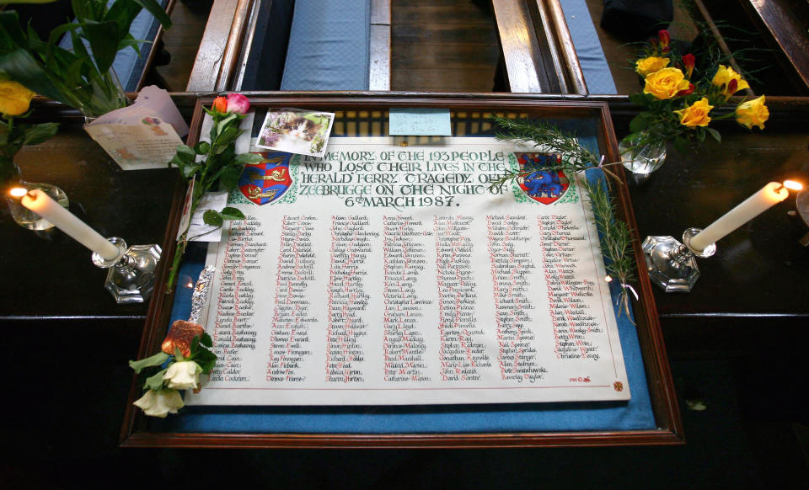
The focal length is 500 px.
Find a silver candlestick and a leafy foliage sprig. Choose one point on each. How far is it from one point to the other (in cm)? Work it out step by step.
Silver candlestick: at (130, 270), depth ≈ 72.9 cm
Leafy foliage sprig: at (594, 191), depth ≈ 76.5 cm
Difference in the image plane ≈ 69.8 cm
Depth difference = 76.5 - 72.9 = 3.6 cm
Straight-line distance = sqrt(difference in the image plane^2 + depth difference^2) = sqrt(69.8^2 + 3.6^2) = 69.9 cm
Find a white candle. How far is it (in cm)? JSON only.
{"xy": [741, 215], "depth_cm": 67.3}
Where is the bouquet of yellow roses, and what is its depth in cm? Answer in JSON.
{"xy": [684, 98], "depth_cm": 73.6}
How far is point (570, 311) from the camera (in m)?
0.704
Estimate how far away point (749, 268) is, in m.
0.760
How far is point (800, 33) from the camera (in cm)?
103.3
